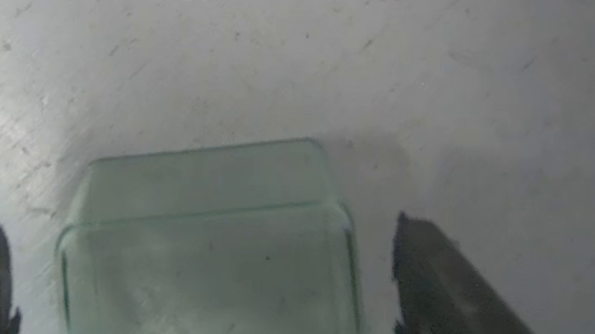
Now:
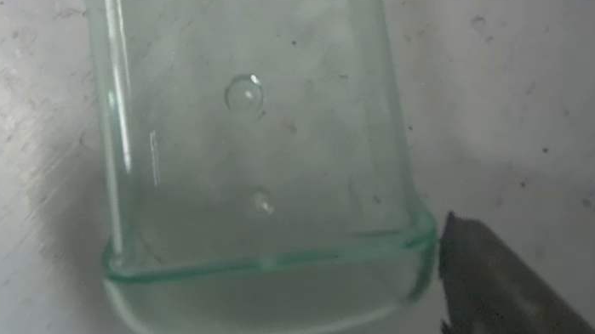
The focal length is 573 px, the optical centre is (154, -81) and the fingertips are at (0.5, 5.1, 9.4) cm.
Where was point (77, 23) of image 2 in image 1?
[44, 224]
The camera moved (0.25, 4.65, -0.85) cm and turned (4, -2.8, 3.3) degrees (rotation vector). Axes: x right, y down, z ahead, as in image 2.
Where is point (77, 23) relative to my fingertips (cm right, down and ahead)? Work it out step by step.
Same point in image 1: (44, 224)
Lens distortion: small
Corrected for the turn = (44, 224) rotated by (-4, 2.8, -3.3) degrees = (88, 280)
Disparity in y = 280 - 23 = 257 px
Pixels from centre = 280 - (-81) = 361 px
Depth = (focal length * move down - pixels from centre * move ahead) / disparity = (573 * 4.65 - 361 * (-0.85)) / 257 = (2664.45 - (-306.85)) / 257 = 2971.3 / 257 = 11.6 cm
Right of the camera = (x - centre x) * depth / focal length = (77 - 154) * 11.6 / 573 = -1.6 cm
Down from the camera = (y - centre y) * depth / focal length = (23 - (-81)) * 11.6 / 573 = 2.1 cm
Offset = (right, down, depth) - fingertips = (-1.6, 2.1, 11.6) - (0.5, 5.1, 9.4) = (-2.1, -3.0, 2.2) cm
Between the fingers? no
